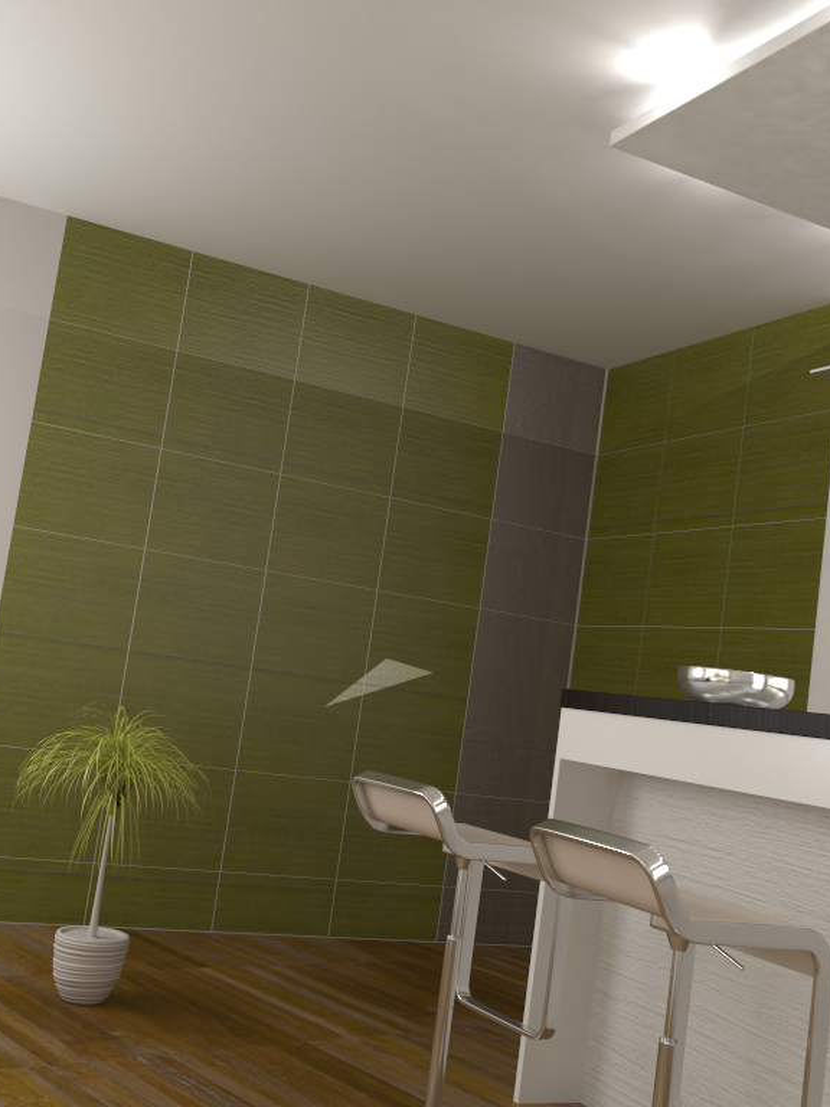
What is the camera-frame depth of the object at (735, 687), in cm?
349.1
